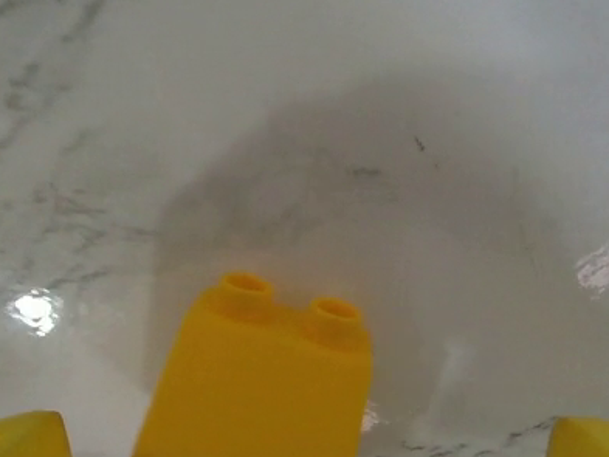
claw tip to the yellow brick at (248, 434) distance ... 1.0 cm.
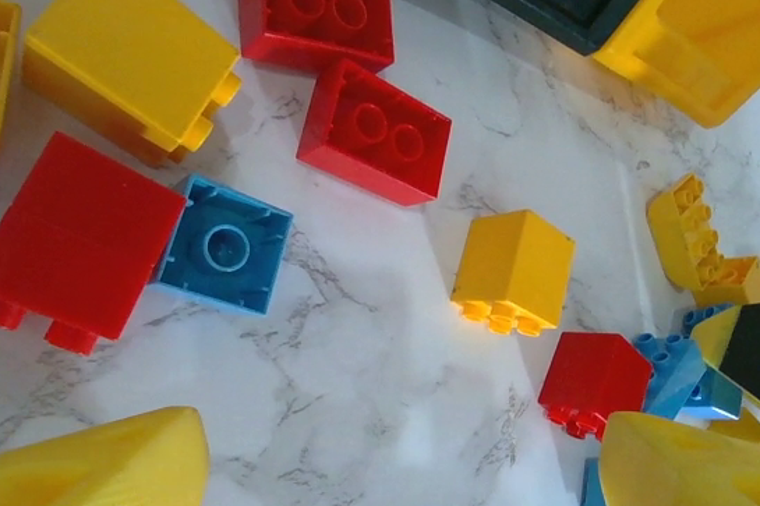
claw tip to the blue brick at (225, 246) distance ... 8.7 cm.
